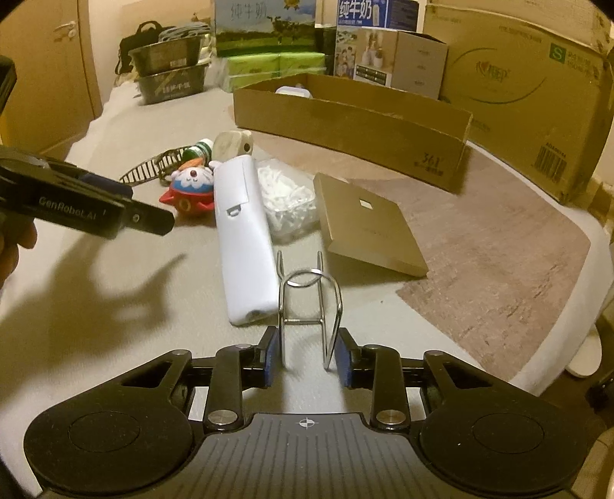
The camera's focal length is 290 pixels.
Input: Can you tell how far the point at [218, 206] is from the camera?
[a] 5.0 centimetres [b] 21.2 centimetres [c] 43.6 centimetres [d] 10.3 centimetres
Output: b
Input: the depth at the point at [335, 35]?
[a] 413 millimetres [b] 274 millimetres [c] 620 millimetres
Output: c
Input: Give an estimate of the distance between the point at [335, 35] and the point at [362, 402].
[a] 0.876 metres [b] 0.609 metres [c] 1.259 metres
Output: a
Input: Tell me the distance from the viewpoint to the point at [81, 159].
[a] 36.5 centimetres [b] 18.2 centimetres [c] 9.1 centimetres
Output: a
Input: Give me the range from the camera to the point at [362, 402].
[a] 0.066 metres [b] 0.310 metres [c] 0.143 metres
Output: c
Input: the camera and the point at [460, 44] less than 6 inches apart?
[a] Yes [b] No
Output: b
